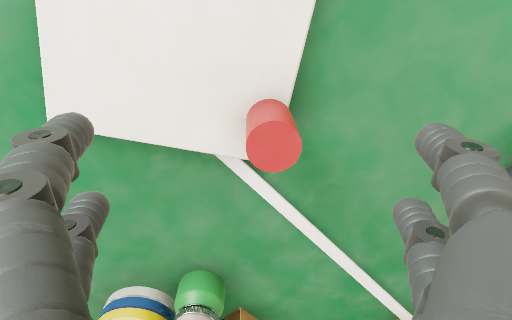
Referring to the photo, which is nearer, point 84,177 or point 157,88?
point 157,88

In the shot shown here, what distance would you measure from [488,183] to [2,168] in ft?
0.416

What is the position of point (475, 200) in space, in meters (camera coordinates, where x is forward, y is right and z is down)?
(0.076, 0.053, 0.010)

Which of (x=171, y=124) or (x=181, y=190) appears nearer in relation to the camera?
(x=171, y=124)

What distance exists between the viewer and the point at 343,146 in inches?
12.64

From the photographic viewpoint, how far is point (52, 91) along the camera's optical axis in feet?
0.916

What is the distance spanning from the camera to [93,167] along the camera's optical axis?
1.080 ft

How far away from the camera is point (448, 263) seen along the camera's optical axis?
6.1 cm

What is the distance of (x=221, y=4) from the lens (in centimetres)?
25.1

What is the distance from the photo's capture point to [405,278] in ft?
1.346

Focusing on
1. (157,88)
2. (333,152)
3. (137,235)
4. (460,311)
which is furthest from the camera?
(137,235)

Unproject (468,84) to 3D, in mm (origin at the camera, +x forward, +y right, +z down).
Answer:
(293, 199, -71)

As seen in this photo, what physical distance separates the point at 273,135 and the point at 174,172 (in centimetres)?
14.1

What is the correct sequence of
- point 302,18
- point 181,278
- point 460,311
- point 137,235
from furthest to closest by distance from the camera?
point 181,278 > point 137,235 > point 302,18 > point 460,311

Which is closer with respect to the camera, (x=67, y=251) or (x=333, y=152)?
(x=67, y=251)

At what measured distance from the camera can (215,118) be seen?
294 millimetres

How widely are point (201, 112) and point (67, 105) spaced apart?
0.398ft

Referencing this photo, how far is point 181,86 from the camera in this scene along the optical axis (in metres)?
0.280

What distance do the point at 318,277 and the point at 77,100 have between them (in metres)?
0.343

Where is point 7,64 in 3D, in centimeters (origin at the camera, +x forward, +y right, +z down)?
(28.0, -22.2, -8.5)

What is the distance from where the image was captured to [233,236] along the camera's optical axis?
374 millimetres

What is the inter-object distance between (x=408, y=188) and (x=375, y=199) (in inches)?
1.46

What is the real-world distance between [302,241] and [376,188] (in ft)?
0.353
